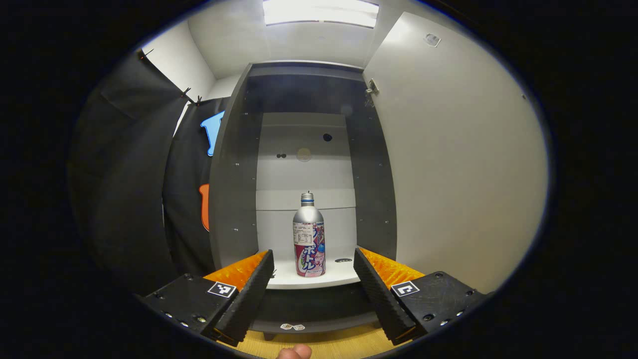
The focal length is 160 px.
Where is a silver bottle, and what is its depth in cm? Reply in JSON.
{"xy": [309, 238], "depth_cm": 26.9}
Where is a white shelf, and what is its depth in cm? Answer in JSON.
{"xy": [286, 279], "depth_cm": 24.7}
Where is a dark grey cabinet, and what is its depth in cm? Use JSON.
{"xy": [233, 174], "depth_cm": 30.6}
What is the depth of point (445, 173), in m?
0.175
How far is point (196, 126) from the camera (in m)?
0.718
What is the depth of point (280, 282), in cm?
22.9
